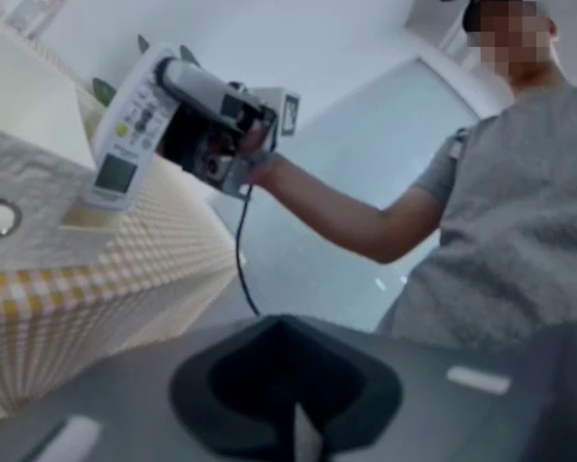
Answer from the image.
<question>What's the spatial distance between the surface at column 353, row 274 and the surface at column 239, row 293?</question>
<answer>469 millimetres</answer>
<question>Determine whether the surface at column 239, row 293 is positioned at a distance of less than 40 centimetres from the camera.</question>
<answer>no</answer>
